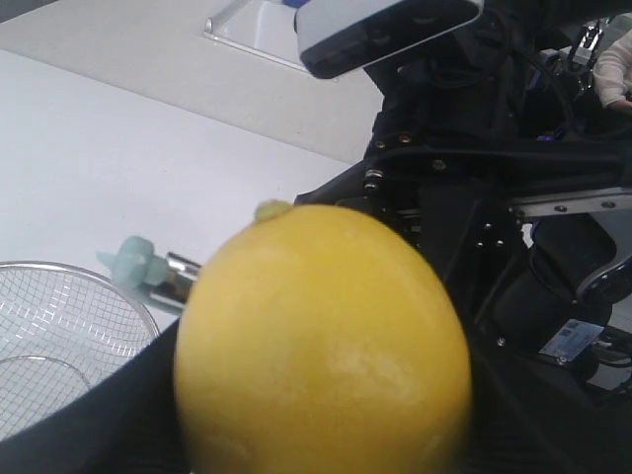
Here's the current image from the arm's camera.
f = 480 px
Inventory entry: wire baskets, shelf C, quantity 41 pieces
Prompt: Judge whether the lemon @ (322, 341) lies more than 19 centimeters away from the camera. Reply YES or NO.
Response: NO.

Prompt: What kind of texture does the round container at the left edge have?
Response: It has a fine, see-through wire mesh.

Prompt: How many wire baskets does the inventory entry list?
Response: The entry lists 41 pieces.

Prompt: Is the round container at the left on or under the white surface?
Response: On

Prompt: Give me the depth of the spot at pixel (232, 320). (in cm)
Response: 7.9 centimeters.

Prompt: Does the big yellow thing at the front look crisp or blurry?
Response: It looks somewhat blurry and out of focus.

